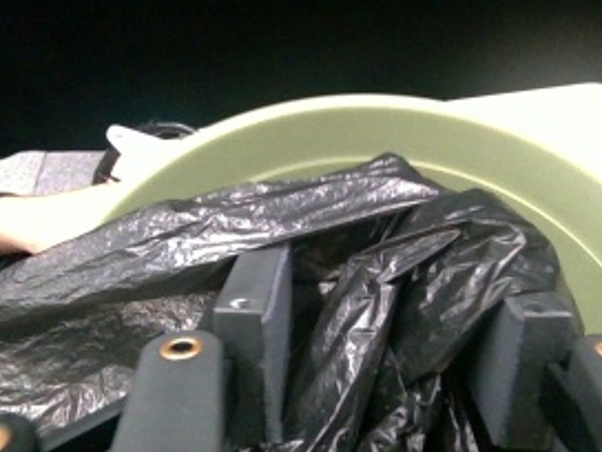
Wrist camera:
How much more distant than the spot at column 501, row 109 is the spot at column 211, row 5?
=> about 48.9 centimeters
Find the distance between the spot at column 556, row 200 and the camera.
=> about 20.0 centimeters
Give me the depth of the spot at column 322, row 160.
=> about 23.2 centimeters
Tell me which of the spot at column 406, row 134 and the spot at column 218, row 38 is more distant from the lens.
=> the spot at column 218, row 38
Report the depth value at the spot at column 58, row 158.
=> about 131.7 centimeters
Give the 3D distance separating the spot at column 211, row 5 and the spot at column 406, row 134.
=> about 95.7 centimeters
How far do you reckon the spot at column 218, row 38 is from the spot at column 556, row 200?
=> about 103.1 centimeters
